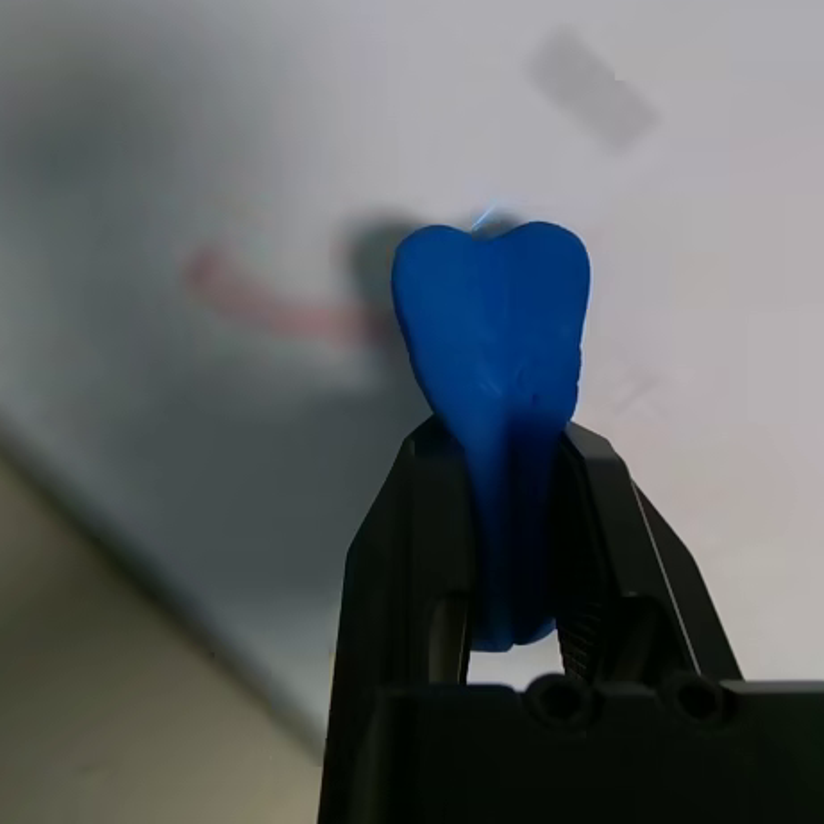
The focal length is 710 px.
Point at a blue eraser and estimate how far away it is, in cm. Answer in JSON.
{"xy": [490, 310], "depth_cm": 11.4}
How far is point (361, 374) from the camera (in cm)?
14.2
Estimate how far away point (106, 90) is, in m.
0.130
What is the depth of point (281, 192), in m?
0.134
